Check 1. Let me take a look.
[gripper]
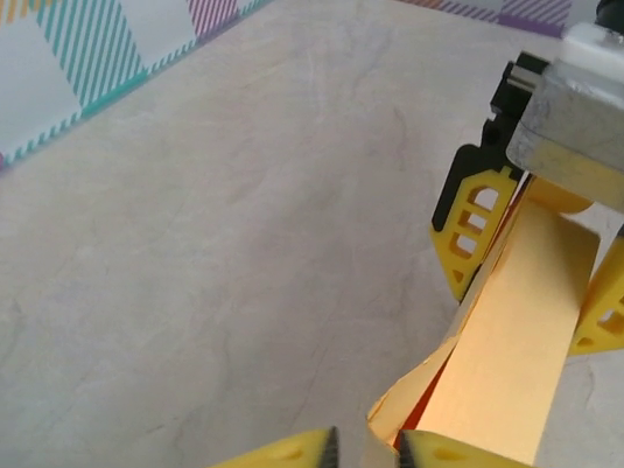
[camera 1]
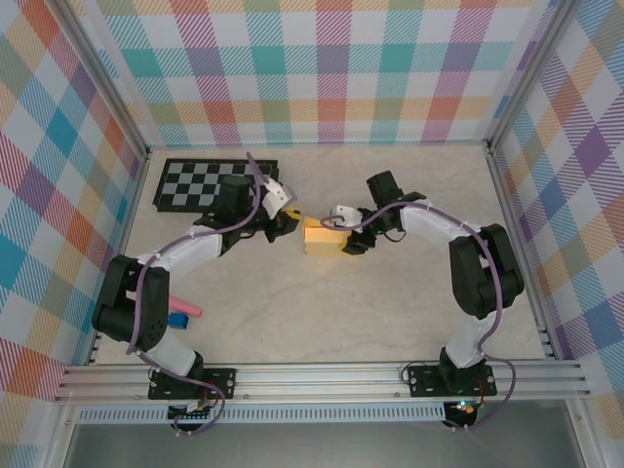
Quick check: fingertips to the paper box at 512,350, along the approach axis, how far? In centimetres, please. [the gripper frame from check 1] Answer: 7.4 cm
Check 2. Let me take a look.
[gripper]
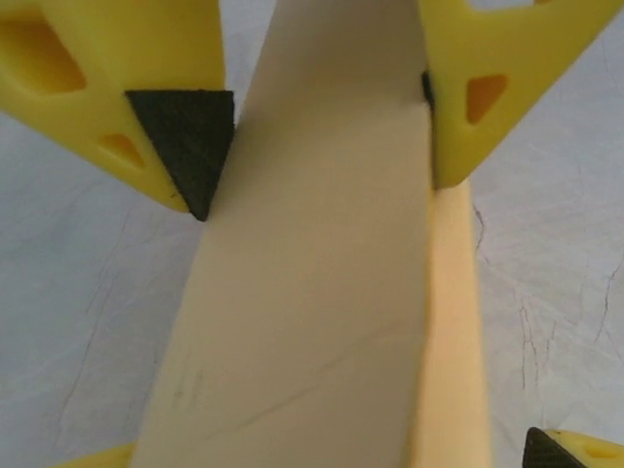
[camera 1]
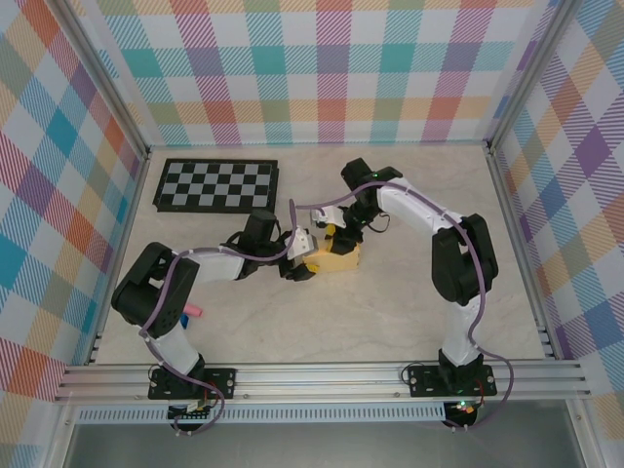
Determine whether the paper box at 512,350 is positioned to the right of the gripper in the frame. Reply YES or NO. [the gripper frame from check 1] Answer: YES
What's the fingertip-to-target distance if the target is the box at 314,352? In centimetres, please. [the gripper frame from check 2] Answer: 4.8 cm
